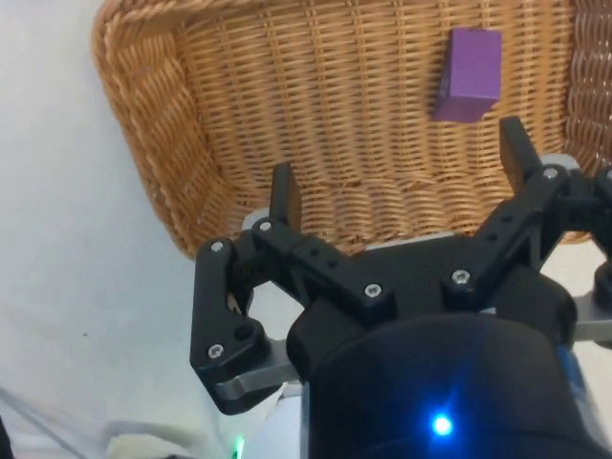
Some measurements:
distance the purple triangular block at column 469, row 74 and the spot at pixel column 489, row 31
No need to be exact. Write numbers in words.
three centimetres

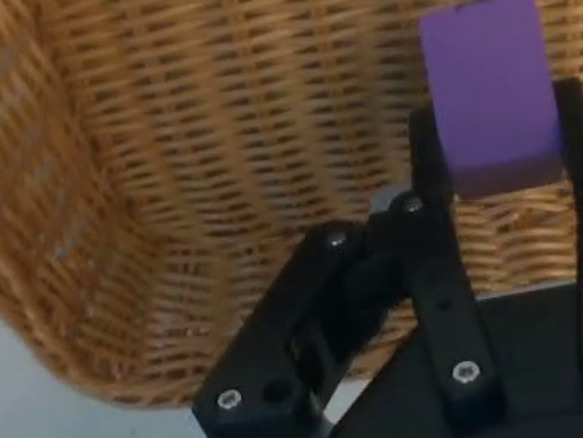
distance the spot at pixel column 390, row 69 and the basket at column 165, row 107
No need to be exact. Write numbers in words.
seven centimetres

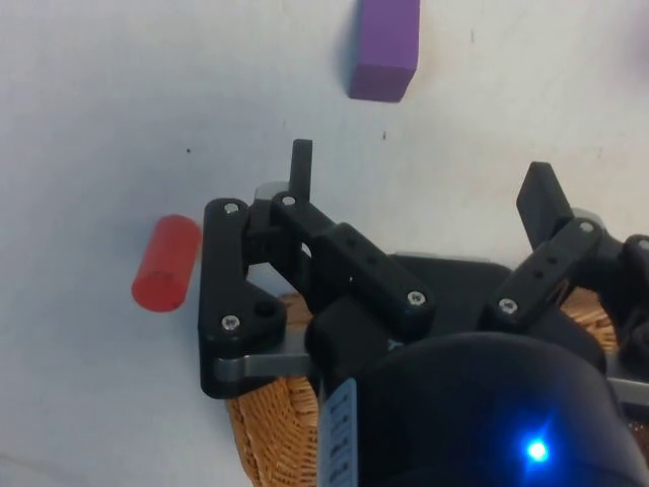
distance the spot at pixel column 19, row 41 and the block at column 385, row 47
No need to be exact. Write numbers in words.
nineteen centimetres

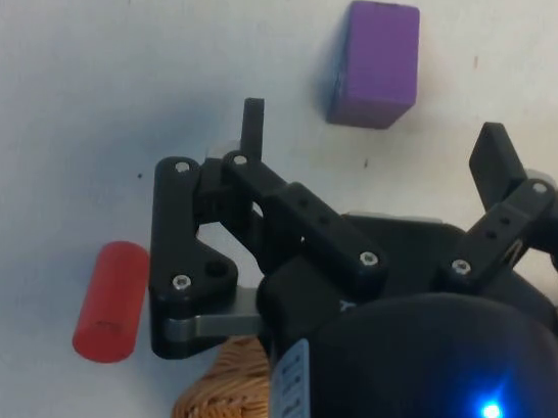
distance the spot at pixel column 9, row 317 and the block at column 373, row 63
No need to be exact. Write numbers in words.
twenty-six centimetres

